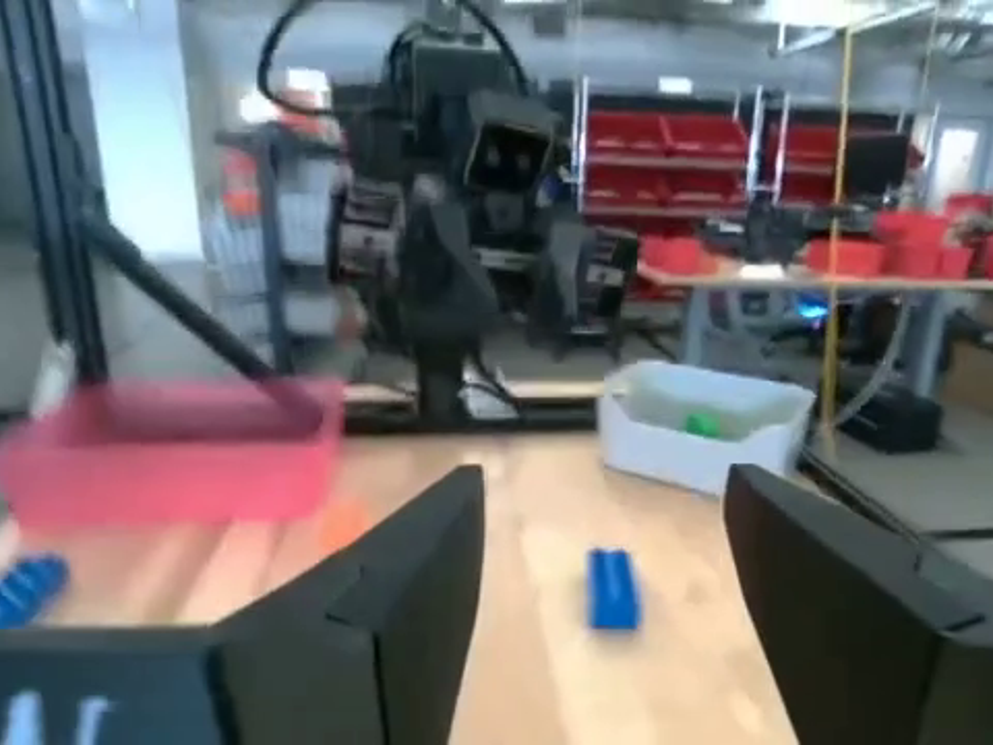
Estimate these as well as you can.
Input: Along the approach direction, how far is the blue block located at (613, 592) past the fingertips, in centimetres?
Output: Close to 26 centimetres.
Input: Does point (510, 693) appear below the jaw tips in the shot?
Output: Yes.
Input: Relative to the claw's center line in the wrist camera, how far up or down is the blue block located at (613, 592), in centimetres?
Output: About 23 centimetres down.
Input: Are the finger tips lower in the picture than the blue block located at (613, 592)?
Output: No.
